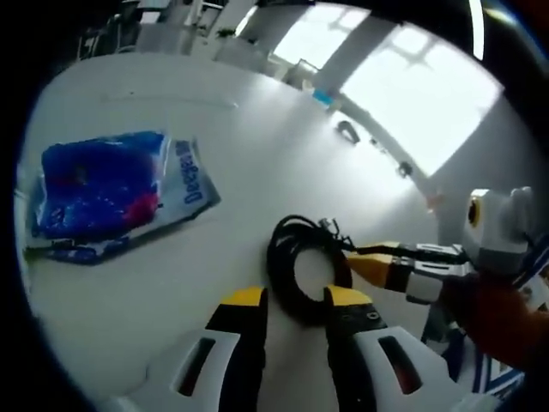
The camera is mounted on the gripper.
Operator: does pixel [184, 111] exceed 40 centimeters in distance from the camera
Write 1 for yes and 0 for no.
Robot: 0
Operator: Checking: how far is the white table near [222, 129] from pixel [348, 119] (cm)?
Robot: About 126.7 centimeters apart.
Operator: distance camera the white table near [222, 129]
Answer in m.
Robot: Close to 0.257 meters.
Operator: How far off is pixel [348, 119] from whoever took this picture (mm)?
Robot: It's 1243 millimeters away.
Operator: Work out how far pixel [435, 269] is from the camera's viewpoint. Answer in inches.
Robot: The camera is 4.3 inches from pixel [435, 269].
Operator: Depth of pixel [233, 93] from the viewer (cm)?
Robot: Roughly 38.6 centimeters from the viewpoint.
